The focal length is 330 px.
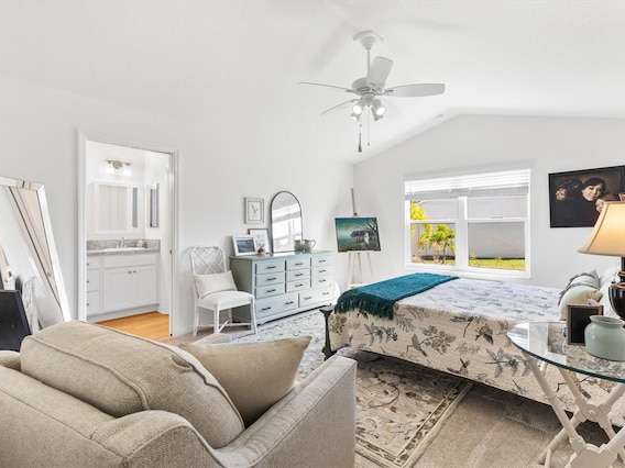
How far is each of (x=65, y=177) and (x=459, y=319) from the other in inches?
137

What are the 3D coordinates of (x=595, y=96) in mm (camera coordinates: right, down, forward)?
(2664, -1296, 3028)

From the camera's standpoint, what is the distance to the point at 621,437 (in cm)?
129

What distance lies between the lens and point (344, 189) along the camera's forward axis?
585 cm

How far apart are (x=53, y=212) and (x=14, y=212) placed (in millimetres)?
530

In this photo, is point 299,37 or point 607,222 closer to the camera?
point 607,222

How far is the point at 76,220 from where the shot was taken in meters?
3.13

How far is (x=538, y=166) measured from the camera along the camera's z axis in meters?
4.02

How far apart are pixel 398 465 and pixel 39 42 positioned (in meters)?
3.56

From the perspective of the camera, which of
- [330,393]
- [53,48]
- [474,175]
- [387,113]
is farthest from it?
[474,175]

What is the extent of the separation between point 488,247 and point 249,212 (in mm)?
3343

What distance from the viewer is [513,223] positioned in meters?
4.37

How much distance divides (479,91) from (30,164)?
433cm

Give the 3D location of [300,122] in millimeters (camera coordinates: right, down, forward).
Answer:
(-140, -1424, 4281)

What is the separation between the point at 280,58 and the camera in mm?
2991

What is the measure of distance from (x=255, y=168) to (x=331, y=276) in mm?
1940

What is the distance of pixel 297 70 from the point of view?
3.20 m

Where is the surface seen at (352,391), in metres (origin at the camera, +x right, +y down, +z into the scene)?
(0.16, 0.63, 1.34)

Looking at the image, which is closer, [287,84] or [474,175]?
[287,84]

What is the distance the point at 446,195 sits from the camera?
16.1ft

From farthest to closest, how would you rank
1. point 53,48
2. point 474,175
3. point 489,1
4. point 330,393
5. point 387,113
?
1. point 474,175
2. point 387,113
3. point 53,48
4. point 489,1
5. point 330,393

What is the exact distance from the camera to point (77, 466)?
24.9 inches

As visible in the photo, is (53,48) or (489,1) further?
(53,48)
